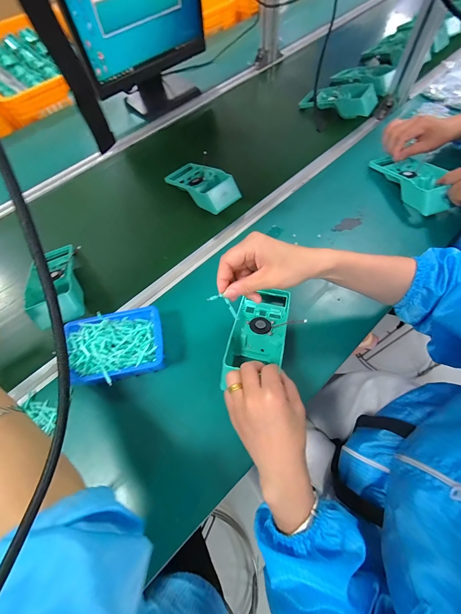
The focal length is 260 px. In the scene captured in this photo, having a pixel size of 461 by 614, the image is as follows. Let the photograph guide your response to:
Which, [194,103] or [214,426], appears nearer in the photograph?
[214,426]

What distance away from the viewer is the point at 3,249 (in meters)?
0.632

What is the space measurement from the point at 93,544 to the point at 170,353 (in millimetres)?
255

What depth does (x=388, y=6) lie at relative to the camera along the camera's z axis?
3.698 ft

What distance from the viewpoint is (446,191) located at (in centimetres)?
48.4

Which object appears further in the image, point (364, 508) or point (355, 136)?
point (355, 136)

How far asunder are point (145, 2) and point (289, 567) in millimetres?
1079

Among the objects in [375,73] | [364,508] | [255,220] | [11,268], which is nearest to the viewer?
[364,508]

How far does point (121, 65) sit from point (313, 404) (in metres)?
0.932

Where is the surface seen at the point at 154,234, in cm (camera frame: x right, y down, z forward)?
(-26.6, -25.4, 92.3)

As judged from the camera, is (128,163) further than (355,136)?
Yes

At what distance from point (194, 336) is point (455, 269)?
1.211 ft

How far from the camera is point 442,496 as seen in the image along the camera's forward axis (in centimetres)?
22.1

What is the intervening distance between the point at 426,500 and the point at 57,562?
11.38 inches

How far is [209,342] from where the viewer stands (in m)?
0.444

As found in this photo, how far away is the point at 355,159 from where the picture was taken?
60.8 centimetres

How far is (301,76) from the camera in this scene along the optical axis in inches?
32.38

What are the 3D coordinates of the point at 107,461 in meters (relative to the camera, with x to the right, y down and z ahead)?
(-0.173, 0.217, 0.370)

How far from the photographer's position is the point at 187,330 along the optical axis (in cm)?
45.1

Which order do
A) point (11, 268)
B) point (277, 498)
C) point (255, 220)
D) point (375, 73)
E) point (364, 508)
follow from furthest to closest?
1. point (375, 73)
2. point (11, 268)
3. point (255, 220)
4. point (364, 508)
5. point (277, 498)

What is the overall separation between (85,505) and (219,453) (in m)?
0.176

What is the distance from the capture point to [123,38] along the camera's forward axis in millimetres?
641

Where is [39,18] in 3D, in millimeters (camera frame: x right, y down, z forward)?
(-138, -208, 191)
